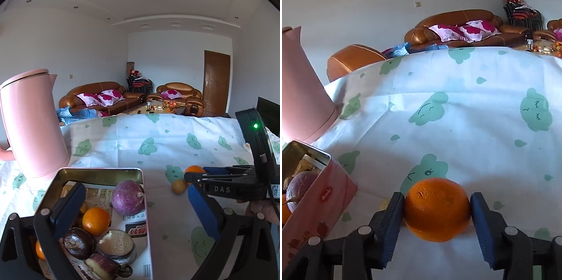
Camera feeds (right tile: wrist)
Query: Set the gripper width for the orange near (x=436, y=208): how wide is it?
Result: Around 1.7 inches, I'd say.
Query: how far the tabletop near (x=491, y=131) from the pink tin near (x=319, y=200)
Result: approx 7.5 inches
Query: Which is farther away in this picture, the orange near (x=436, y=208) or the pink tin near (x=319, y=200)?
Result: The pink tin, it's more distant.
